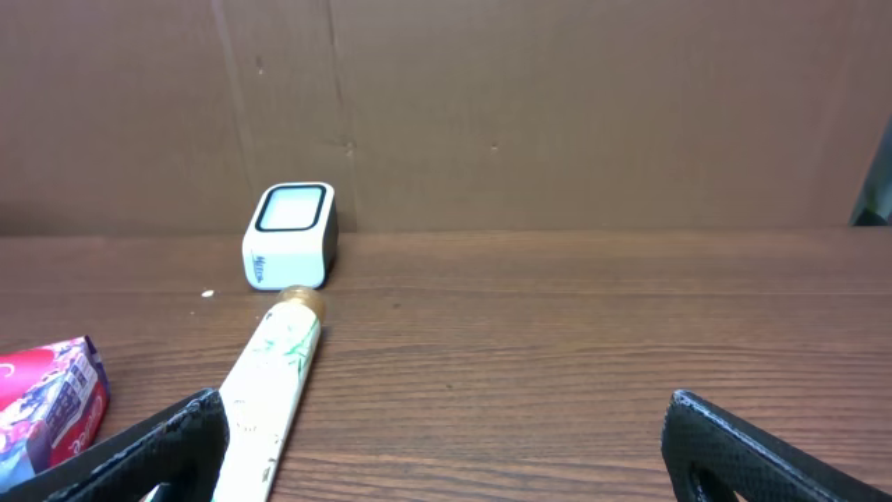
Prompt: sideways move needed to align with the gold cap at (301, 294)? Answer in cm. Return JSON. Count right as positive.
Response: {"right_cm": -13.3}

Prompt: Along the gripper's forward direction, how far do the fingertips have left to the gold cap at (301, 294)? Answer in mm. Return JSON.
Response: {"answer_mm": 294}

